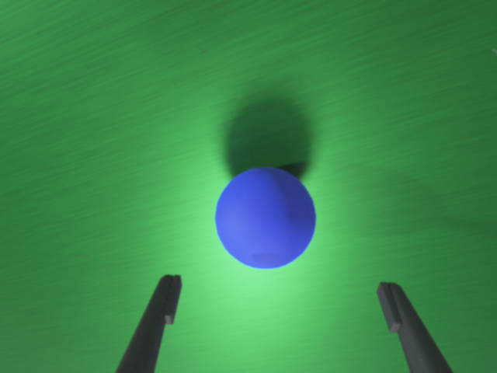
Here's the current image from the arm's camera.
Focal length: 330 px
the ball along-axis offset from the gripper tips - 2 cm
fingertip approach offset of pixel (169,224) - 6 cm
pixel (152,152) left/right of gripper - left
